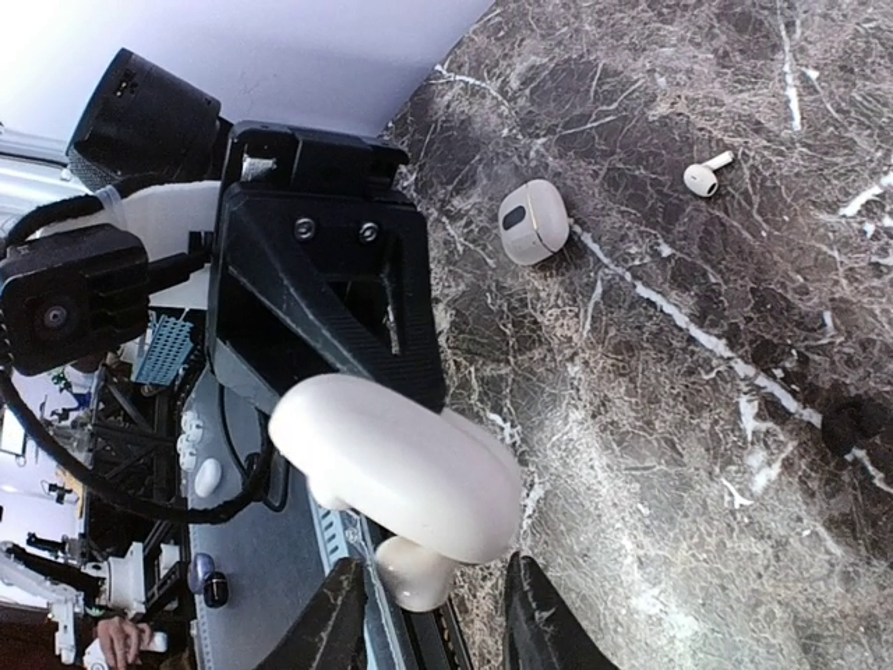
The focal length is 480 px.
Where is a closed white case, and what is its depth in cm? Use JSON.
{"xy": [533, 219], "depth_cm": 27.2}
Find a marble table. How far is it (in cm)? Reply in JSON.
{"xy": [726, 461], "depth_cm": 18.0}
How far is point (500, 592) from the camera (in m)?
0.244
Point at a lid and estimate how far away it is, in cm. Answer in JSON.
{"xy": [405, 466], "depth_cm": 7.9}
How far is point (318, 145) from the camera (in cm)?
14.1
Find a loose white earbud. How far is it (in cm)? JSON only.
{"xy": [708, 173], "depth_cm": 20.9}
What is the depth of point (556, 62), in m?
0.329
